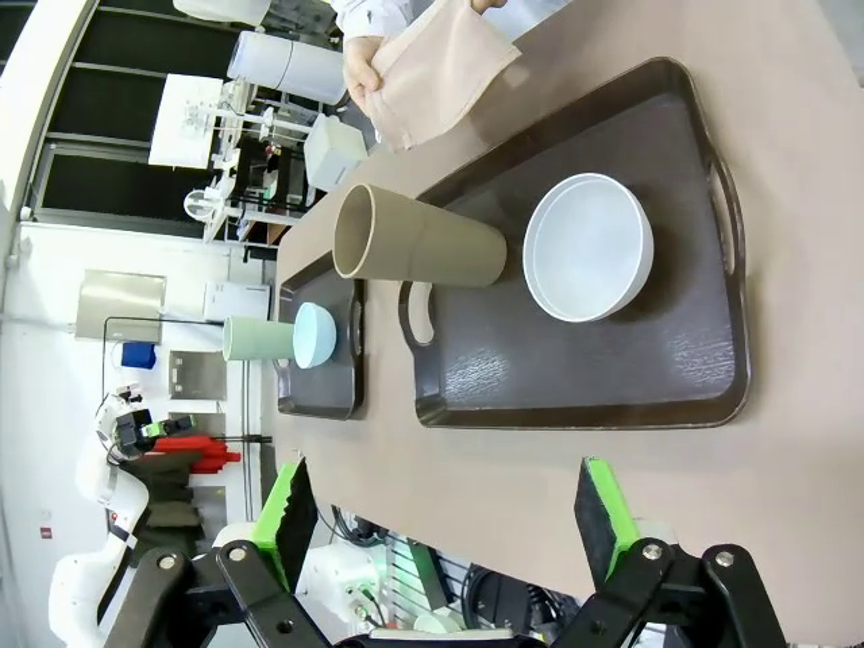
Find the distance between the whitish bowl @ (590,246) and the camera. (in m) Roughly 0.386 meters.
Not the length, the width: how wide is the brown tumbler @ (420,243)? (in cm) Roughly 7.2 centimeters.
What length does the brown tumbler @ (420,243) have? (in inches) Roughly 6.8 inches.
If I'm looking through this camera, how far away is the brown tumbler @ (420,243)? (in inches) Roughly 16.9 inches.
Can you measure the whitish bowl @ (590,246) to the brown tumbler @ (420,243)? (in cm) Roughly 14.7 centimeters.
